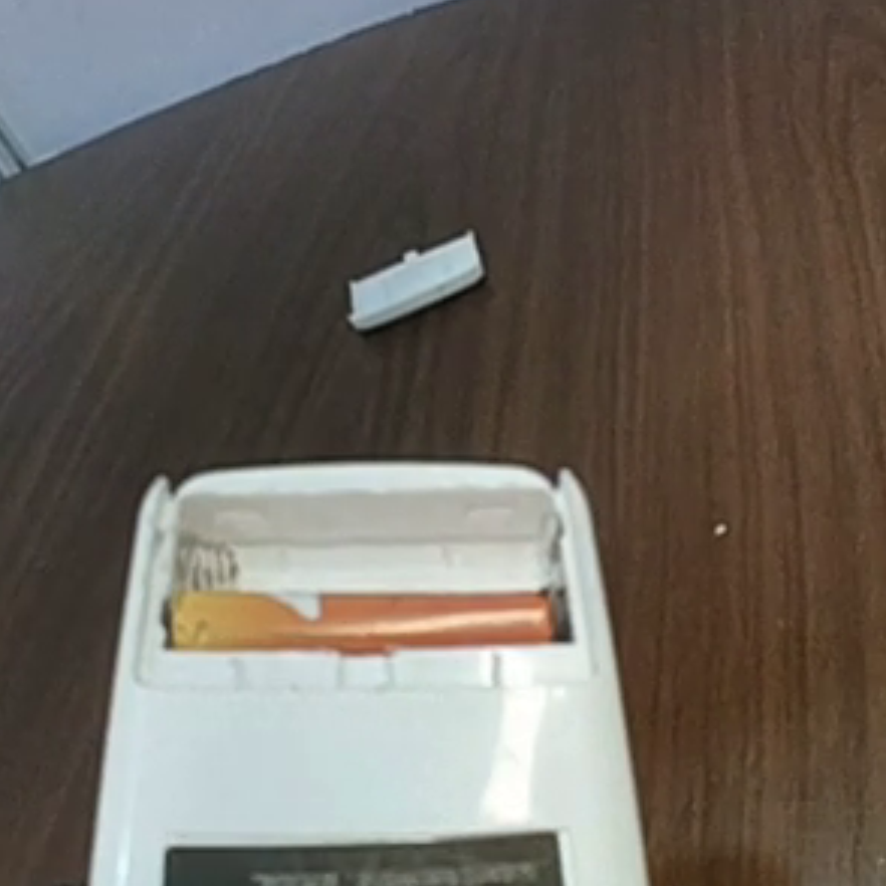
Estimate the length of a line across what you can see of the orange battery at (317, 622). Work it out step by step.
Actual size ≈ 4.2 cm
Edge pixels: (173, 621), (555, 624)
Size in the image = √((555 − 173)² + (624 − 621)²) = 382 px
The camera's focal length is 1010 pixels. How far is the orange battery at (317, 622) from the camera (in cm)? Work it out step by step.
Distance = focal length × actual size ÷ size in the image = 1010 × 4.2 ÷ 382 = 11.1 cm
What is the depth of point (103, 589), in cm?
31.7
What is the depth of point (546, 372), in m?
0.29
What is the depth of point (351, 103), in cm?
52.4
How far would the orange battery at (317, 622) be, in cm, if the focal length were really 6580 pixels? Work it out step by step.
Distance = focal length × actual size ÷ size in the image = 6580 × 4.2 ÷ 382 = 72.3 cm
